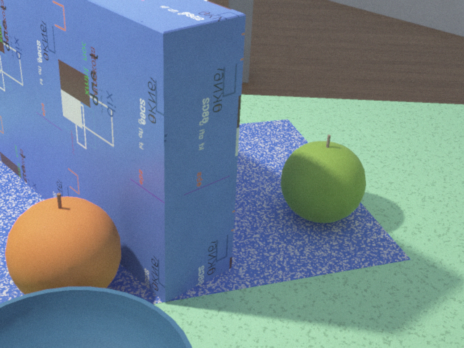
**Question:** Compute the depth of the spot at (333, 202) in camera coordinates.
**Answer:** 19.4 in

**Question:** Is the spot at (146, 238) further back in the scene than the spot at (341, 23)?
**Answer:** No

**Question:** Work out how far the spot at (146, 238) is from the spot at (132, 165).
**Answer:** 1.9 in

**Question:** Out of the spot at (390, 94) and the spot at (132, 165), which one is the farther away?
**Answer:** The spot at (390, 94)

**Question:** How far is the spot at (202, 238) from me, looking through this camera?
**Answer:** 17.1 in

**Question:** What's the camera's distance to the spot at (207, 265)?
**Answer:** 17.7 in

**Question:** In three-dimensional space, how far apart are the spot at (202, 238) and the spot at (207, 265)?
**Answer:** 1.0 in

